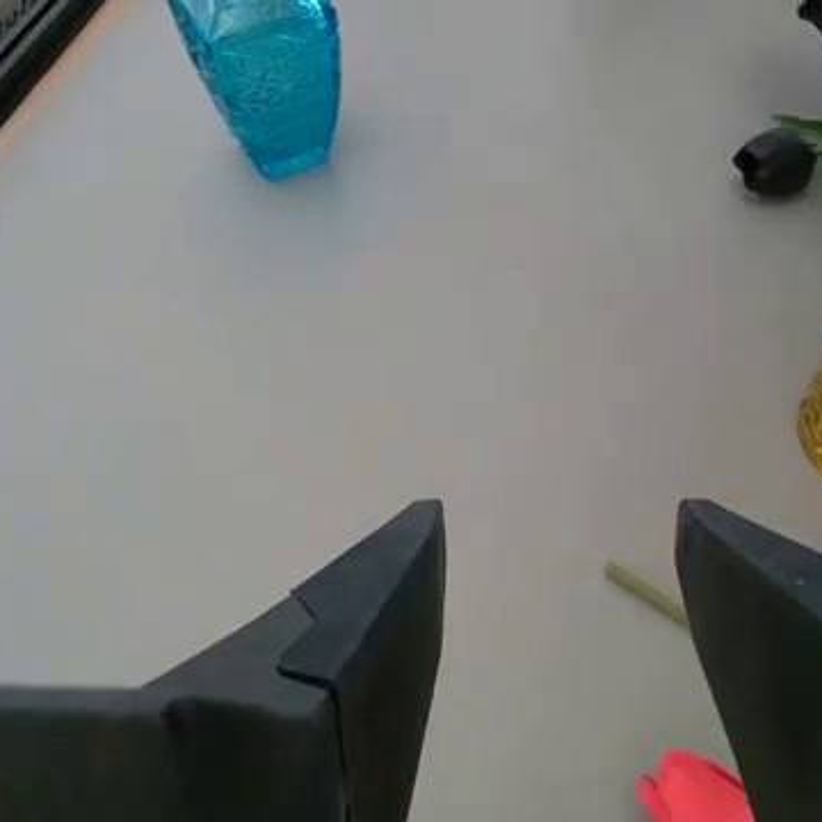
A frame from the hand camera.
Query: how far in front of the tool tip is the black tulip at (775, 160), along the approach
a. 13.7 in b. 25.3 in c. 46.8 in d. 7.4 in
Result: a.
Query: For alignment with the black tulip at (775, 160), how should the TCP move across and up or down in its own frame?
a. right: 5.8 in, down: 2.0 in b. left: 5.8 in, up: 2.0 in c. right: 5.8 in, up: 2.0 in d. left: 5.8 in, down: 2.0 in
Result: c.
